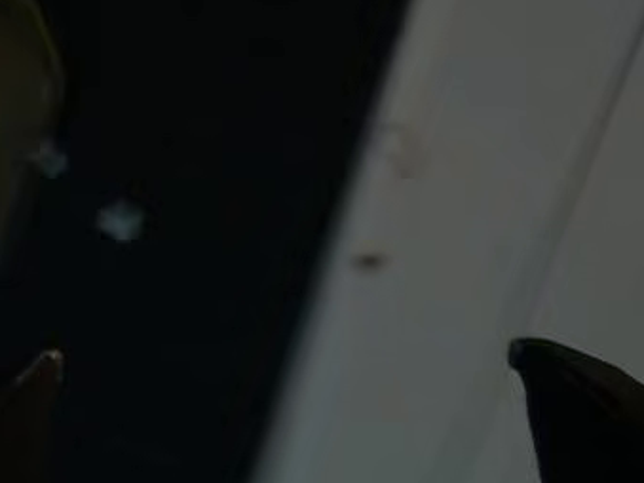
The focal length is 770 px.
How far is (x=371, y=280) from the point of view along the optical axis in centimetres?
67.8

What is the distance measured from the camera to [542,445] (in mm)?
107

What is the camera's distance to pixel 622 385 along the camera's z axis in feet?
0.31

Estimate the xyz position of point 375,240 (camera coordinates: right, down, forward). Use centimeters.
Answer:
(4.4, 0.0, 66.7)

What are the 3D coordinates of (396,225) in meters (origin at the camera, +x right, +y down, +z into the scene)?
(0.061, -0.013, 0.669)

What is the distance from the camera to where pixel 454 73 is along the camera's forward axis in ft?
2.12

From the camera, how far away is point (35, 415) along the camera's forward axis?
0.10m

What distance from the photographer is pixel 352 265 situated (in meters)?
0.67

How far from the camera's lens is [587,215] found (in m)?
0.74

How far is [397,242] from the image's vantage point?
0.68 m

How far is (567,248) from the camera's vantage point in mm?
744

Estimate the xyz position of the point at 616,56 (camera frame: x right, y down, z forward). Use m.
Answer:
(0.249, -0.158, 0.699)
